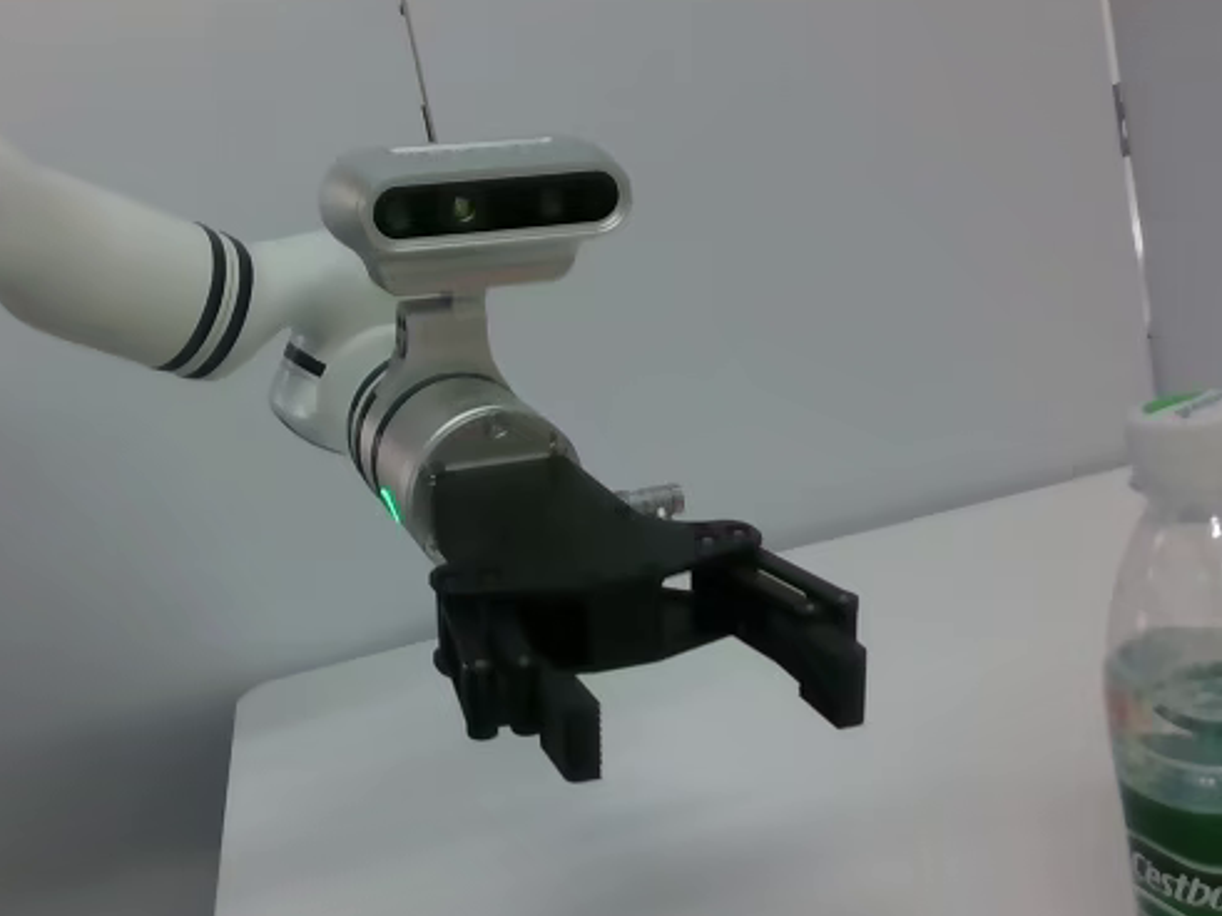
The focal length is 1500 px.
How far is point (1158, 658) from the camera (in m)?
0.397
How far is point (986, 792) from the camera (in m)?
0.580
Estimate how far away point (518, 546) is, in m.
0.449
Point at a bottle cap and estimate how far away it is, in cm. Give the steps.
Pixel: (1178, 434)
Endpoints: (1179, 397), (1179, 499)
Apparent size = 499 - 397 = 102 px
Real size ≈ 2.8 cm
Depth = focal length × real size / apparent size = 1500 × 2.8 / 102 = 41.2 cm
